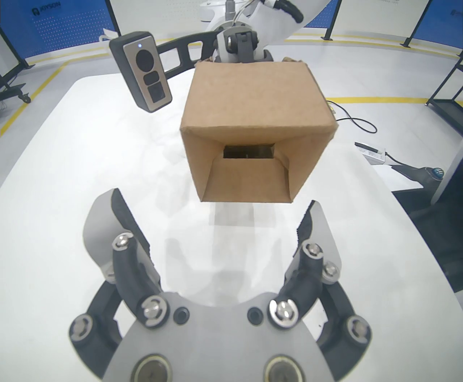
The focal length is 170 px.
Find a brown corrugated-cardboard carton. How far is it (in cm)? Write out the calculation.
Location: (258, 126)
Edge pixels: (181, 132), (334, 132)
Size in pixels = 334 - 181 = 153 px
Actual size ≈ 8.0 cm
Depth = focal length · actual size / size in pixels = 170 · 8.0 / 153 = 8.9 cm
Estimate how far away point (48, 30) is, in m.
1.920
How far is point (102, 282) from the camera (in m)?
0.175
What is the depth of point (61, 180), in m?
0.249
